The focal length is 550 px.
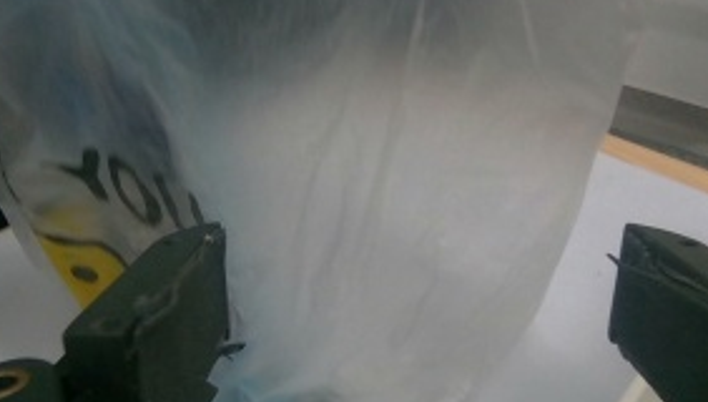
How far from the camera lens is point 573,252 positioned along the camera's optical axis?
1.212ft

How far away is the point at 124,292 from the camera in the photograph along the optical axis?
7.4 cm

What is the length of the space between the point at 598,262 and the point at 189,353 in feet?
1.116

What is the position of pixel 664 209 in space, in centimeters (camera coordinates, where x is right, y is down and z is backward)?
(23.2, 0.7, -39.8)

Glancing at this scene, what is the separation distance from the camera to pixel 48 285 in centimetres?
39.0

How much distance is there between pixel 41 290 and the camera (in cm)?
38.6

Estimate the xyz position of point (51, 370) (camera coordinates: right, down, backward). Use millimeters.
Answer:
(-36, 20, -65)

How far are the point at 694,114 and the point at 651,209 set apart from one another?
1.465 metres

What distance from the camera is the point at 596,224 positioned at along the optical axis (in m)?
0.391

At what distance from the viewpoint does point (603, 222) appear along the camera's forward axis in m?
0.392

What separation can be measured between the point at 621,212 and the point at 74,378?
40.7 cm

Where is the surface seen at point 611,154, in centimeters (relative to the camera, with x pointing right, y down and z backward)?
(22.3, -4.0, -46.5)

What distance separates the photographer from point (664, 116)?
1.654 metres

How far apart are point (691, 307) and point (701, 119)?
1.830 m

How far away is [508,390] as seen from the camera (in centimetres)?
29.2

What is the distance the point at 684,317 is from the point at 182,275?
73mm

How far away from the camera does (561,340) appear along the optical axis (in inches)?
12.38

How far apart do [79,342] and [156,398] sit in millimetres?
12
